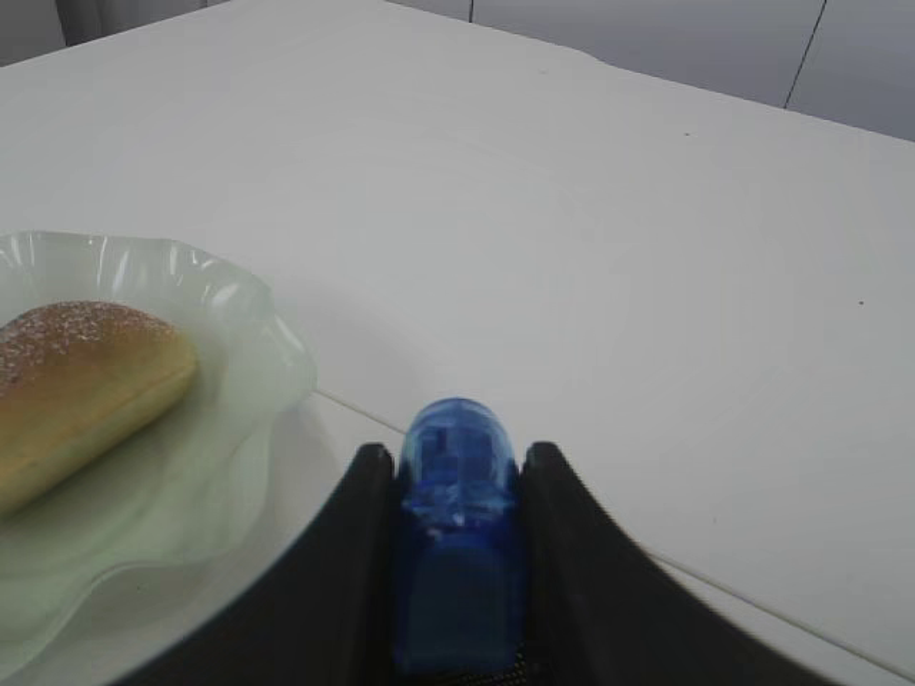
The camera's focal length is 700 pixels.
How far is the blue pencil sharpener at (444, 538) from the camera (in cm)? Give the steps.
Real size ≈ 1.7 cm
Edge pixels: (398, 538), (521, 540)
Apparent size = sqrt((521 - 398)^2 + (540 - 538)^2) = 123 px
Distance from the camera = focal length * real size / apparent size = 700 * 1.7 / 123 = 9.7 cm
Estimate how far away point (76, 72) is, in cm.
65.5
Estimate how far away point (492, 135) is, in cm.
61.6
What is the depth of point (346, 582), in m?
0.08
